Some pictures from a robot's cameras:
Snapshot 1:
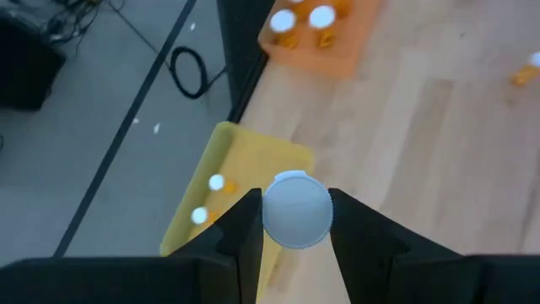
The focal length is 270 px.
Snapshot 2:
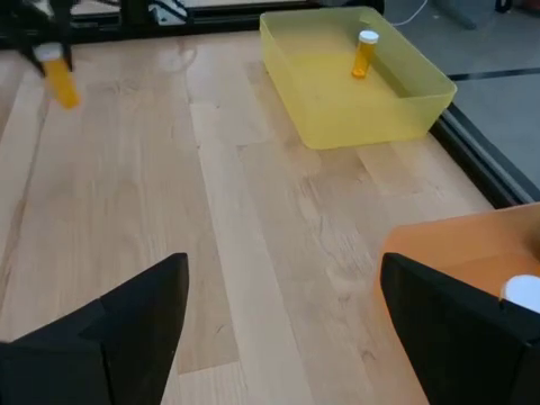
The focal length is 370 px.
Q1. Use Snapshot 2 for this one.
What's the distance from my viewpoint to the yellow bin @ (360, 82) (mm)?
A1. 558

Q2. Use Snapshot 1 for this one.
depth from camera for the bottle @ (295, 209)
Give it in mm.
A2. 96

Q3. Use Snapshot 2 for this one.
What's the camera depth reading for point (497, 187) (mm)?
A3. 401

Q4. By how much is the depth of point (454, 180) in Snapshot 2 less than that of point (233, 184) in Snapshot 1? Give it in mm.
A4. 82

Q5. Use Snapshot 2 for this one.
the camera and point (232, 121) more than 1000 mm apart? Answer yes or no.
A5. no

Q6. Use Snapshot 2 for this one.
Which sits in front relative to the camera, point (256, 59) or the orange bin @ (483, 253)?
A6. orange bin @ (483, 253)

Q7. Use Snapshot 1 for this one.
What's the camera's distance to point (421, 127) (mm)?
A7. 464

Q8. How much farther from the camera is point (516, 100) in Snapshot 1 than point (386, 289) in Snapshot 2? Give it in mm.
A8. 334

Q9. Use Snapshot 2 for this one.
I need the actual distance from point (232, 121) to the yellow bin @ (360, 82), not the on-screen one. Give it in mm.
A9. 216

